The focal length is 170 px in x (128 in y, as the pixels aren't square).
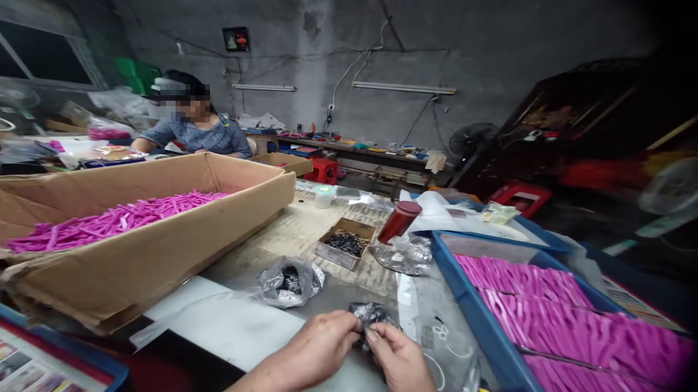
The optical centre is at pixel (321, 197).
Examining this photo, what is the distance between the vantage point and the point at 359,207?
738mm

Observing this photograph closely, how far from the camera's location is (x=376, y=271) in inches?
17.08

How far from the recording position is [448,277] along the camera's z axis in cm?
42.5

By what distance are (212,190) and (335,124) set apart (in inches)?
110.65

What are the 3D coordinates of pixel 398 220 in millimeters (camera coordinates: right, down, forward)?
(212, 82, 465)

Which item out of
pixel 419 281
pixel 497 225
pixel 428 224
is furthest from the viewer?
pixel 497 225

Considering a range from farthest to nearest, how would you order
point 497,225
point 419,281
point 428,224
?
point 497,225 > point 428,224 > point 419,281

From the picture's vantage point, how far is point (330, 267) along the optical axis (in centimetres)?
43.4

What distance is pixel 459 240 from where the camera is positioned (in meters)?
0.51

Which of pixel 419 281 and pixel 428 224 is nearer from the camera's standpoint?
pixel 419 281

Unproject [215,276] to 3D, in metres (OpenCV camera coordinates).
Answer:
(-0.241, 0.236, 0.384)

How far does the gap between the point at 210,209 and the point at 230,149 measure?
1.22m

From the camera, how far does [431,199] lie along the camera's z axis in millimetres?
701

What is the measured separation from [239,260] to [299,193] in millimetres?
473

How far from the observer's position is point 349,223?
546 millimetres

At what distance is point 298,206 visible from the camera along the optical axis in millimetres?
701

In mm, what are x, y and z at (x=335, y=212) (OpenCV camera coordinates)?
(58, 78, 689)

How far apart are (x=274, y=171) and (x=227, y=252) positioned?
31.9 centimetres

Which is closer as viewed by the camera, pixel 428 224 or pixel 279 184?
pixel 279 184

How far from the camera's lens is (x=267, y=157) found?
153.8cm

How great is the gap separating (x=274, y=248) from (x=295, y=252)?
0.208 ft

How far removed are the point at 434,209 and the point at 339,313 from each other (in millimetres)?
603
